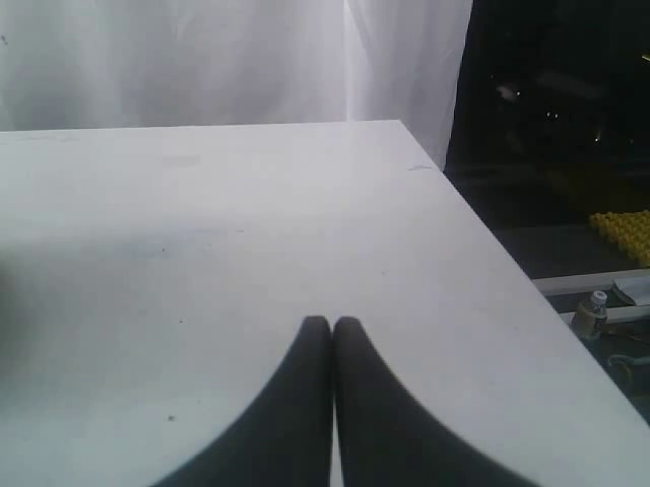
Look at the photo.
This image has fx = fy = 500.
Measured from the camera, the farther of the surface at 556,135 and the surface at 326,115 is the surface at 556,135.
Given the surface at 189,77 and the surface at 584,203, the farther one from the lens is the surface at 584,203.
The depth at the surface at 623,222 is 180.9 cm.
The camera is separated from the surface at 317,257 by 43.0 cm.
In camera coordinates, the surface at 230,135 has a depth of 63.5 cm.
